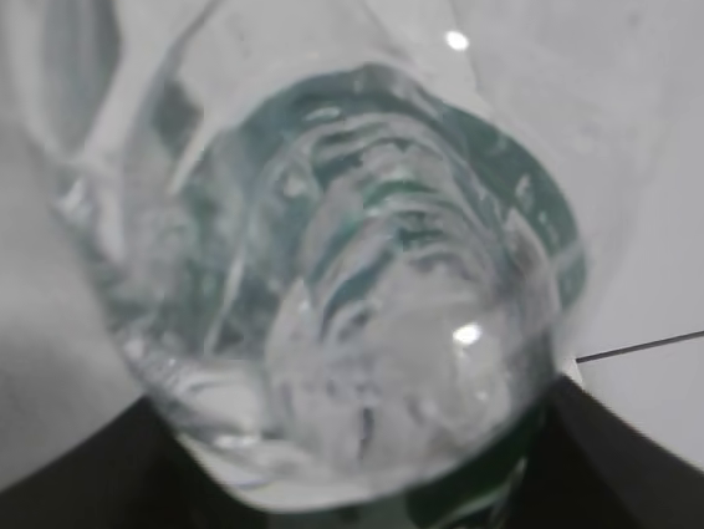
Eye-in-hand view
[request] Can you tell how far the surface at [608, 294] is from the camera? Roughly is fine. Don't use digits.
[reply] Four hundred eighteen millimetres.
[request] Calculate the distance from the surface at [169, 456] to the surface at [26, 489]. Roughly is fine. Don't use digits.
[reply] Sixteen millimetres.
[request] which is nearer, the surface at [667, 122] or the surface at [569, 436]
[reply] The surface at [569, 436].
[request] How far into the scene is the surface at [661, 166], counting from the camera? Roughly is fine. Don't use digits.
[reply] Three hundred ninety millimetres.
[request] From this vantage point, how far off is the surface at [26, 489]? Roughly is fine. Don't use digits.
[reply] Seventy-one millimetres.
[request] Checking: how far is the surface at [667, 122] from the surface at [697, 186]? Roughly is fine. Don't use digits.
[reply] Forty-five millimetres.
